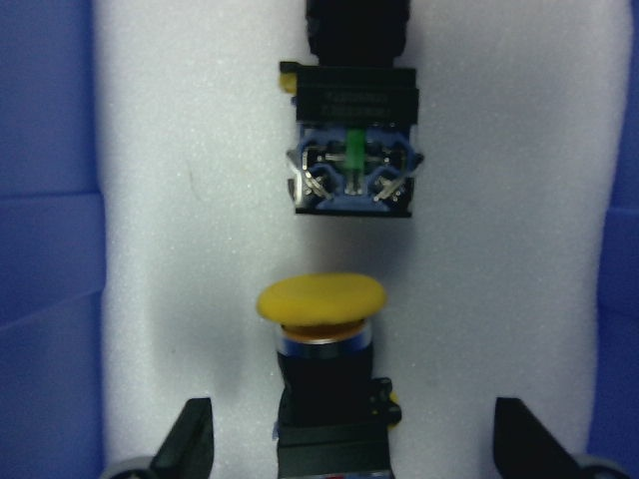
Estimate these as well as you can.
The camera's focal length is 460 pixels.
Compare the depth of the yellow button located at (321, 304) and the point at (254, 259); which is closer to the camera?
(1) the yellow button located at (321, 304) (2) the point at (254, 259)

1

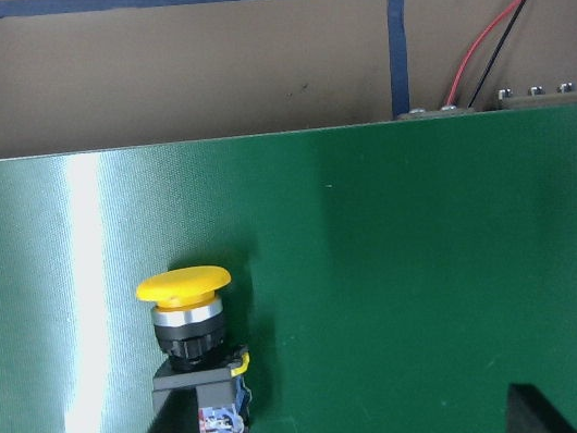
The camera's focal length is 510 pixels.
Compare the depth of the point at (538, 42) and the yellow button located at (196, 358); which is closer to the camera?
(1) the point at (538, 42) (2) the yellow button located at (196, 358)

2

